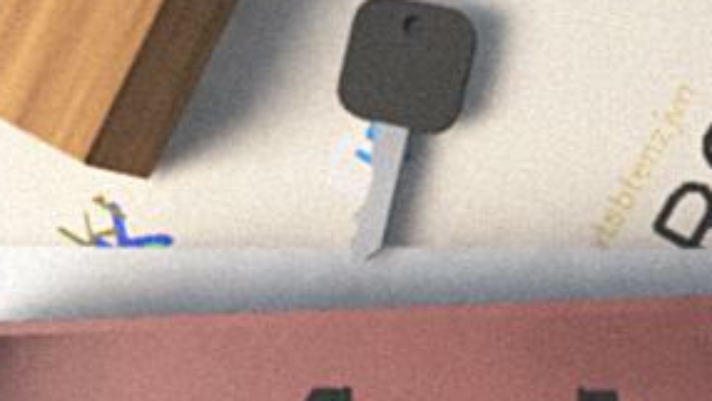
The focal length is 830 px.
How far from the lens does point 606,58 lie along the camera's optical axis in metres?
0.154

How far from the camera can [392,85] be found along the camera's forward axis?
0.163m

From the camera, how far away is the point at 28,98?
168mm

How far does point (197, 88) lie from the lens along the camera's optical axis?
181mm

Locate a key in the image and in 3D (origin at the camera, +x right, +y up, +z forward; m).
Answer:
(402, 93), at (0.009, 0.020, 0.162)

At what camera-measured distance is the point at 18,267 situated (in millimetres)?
188

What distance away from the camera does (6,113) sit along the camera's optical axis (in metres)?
0.169

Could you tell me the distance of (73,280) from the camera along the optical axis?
18.4 cm
